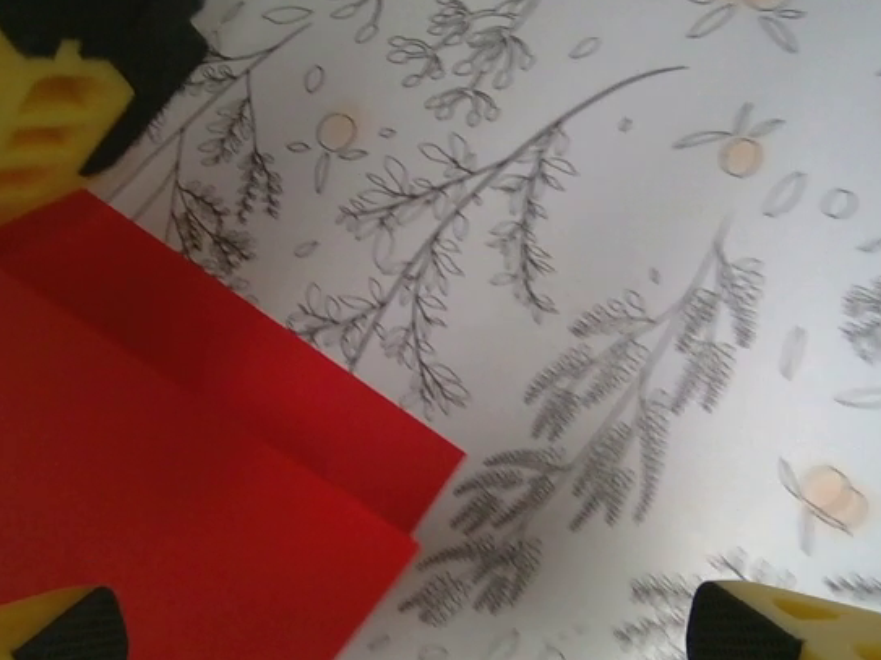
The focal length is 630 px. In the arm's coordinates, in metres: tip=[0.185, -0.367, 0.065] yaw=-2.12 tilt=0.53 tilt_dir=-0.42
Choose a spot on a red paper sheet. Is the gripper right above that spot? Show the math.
Red paper sheet: pixel (38, 462)
Where the gripper would land: (418, 550)
Gap right in the image ≈ -0.085 m
Gap up in the image ≈ 0.021 m
Image right, in the arm's axes = (cos(yaw), sin(yaw)) = (cos(-2.12), sin(-2.12)) = (-0.522, -0.853)
Image up, in the arm's axes = (-sin(yaw), cos(yaw)) = (0.853, -0.522)
Move = gap right × image right + gap up × image up = -0.085 × (-0.522, -0.853) + 0.021 × (0.853, -0.522) = (0.062, 0.062) m
New position = tip + move = (0.185, -0.367) + (0.062, 0.062) = (0.247, -0.305) m
Length of the move = √(0.062² + 0.062²) = 0.088 m
Lined up (within 0.02 m)? 0.088 ≥ 0.02, so no
